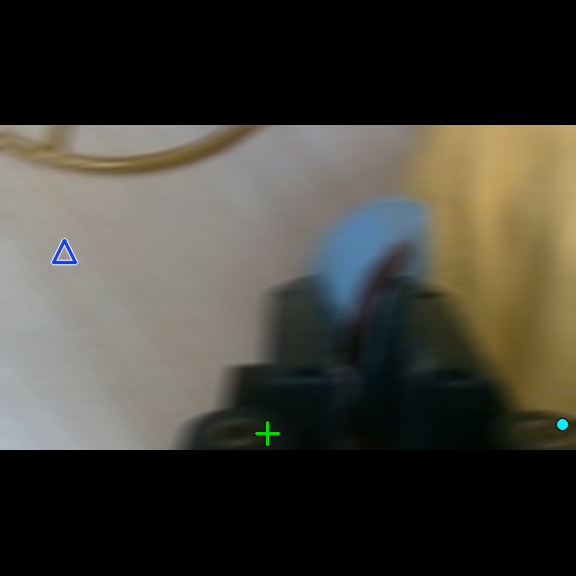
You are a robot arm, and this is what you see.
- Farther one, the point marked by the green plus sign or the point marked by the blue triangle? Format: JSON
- {"result": "point marked by the blue triangle"}
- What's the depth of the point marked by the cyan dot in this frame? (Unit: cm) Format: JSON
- {"result_cm": 7.4}
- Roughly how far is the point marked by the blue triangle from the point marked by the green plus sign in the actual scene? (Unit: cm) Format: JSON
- {"result_cm": 16.8}
